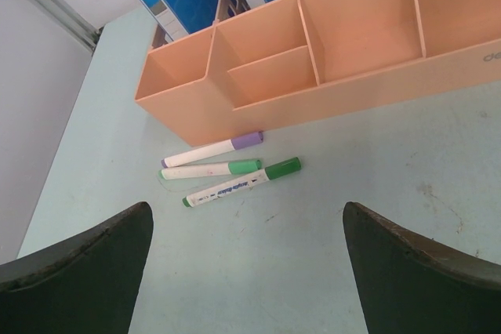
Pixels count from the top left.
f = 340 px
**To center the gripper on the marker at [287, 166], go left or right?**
right

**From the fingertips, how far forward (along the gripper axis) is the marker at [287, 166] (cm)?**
approximately 11.1cm

